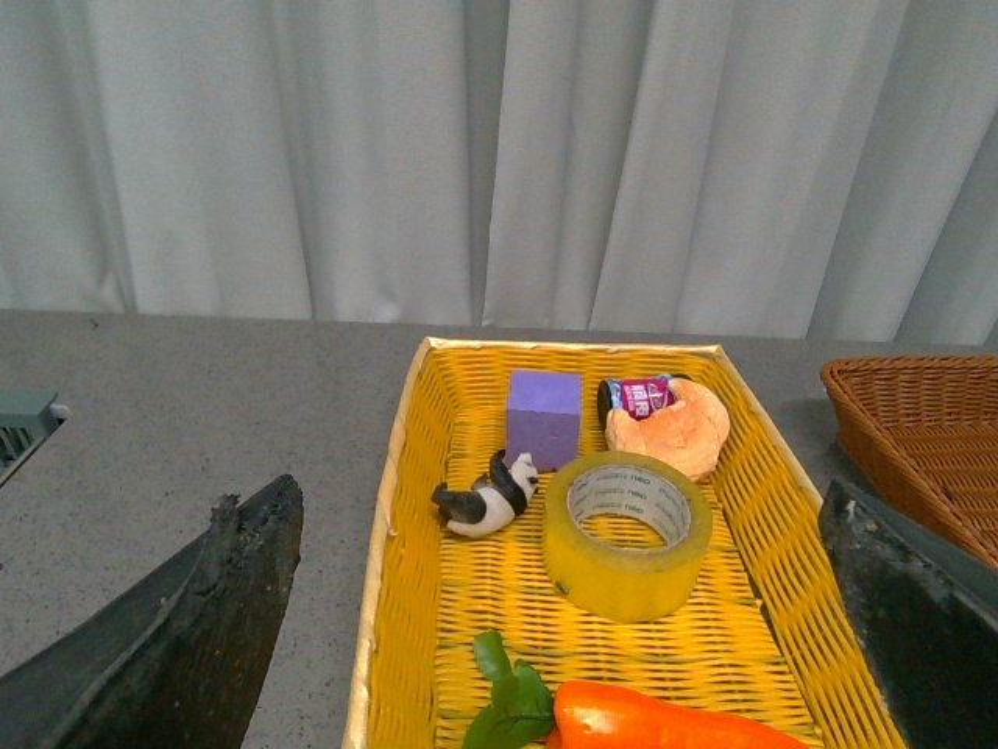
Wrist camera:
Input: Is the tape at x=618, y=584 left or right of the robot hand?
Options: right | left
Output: right
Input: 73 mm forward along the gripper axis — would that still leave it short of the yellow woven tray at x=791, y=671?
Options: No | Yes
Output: Yes
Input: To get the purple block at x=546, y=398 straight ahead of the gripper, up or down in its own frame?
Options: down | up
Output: down
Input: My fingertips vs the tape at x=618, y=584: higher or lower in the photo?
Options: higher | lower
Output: higher
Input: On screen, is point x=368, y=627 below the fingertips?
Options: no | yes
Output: yes
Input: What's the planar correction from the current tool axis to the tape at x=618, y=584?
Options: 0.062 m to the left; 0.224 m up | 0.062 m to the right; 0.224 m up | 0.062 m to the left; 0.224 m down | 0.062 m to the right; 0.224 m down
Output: 0.062 m to the right; 0.224 m down
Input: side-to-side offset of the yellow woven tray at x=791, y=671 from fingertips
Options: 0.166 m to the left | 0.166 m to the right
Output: 0.166 m to the right
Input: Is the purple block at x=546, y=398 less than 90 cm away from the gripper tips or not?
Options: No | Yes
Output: Yes
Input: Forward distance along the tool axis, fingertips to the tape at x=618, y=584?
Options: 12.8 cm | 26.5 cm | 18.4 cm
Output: 18.4 cm
